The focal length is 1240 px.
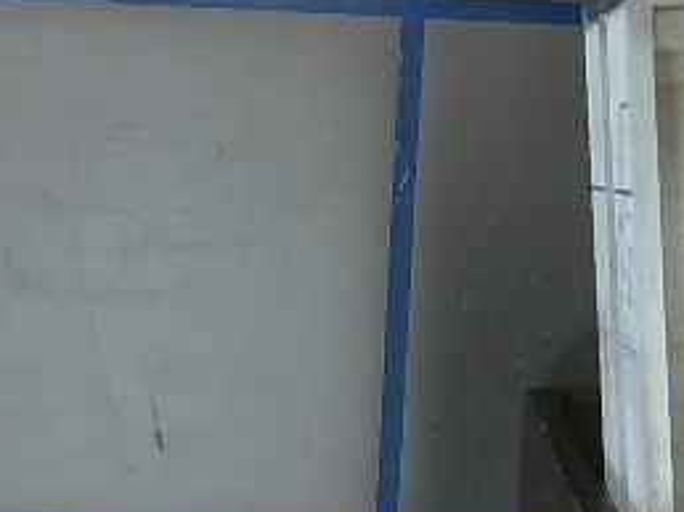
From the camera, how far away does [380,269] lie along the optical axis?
53.4cm

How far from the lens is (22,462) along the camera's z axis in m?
0.552

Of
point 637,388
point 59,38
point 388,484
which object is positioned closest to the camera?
point 637,388

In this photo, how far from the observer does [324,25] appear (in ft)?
1.686

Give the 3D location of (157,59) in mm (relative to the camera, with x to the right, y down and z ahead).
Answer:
(-76, -81, 518)

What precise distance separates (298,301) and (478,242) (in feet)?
0.268

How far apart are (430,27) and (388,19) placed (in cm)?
1.8

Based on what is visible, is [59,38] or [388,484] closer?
[59,38]

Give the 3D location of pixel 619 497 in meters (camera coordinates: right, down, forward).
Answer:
(0.092, 0.081, 0.410)

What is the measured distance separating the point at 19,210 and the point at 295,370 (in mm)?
135

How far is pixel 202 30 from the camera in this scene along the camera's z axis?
515mm

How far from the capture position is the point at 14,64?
0.519 metres

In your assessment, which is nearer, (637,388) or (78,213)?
(637,388)

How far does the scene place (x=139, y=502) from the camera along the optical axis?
0.555 metres

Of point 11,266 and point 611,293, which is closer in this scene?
point 611,293

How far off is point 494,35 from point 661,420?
19.6 cm

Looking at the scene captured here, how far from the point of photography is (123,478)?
55.3 cm

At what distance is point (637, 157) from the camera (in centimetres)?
36.3

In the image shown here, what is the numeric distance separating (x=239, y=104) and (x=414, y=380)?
141 mm

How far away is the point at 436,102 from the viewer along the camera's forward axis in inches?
20.45

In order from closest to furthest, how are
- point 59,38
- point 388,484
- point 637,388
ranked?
1. point 637,388
2. point 59,38
3. point 388,484

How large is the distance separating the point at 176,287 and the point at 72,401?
0.225ft

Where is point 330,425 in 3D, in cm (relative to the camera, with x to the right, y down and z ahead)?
(-0.5, 7.5, 54.7)
